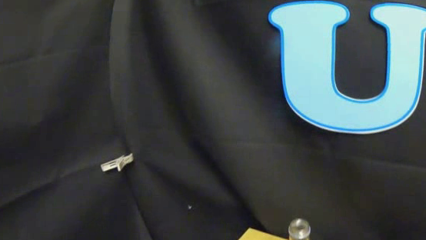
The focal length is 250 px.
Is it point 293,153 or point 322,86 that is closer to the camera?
point 322,86

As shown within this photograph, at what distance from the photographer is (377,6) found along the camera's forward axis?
346 mm

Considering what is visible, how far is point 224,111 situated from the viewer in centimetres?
57.2

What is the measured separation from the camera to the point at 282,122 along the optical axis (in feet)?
1.669

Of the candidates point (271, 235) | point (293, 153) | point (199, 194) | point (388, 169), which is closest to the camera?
point (388, 169)

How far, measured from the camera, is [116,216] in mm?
720

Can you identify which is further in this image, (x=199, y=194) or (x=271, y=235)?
(x=199, y=194)

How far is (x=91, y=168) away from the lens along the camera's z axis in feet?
2.221

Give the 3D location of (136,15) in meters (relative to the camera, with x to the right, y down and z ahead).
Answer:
(-0.248, -0.353, 0.656)

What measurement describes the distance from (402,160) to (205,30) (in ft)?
1.815

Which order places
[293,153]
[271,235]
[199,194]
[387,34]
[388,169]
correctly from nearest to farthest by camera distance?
[387,34]
[388,169]
[293,153]
[271,235]
[199,194]

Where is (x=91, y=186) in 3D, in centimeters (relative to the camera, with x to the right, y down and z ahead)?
(-39.0, 20.2, 67.0)

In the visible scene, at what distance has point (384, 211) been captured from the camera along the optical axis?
406mm

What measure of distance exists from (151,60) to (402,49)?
61.0 centimetres

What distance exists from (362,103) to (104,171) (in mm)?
727

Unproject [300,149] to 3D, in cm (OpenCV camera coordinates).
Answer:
(18.6, 7.1, 49.8)

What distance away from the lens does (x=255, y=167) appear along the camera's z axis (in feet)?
1.833

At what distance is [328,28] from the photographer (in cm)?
41.7

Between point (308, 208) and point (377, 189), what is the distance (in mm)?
176

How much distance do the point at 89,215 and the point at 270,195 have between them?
56.3cm

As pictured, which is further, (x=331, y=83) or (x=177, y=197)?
(x=177, y=197)

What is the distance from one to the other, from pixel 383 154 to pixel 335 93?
173 millimetres

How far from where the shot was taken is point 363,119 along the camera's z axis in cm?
40.4
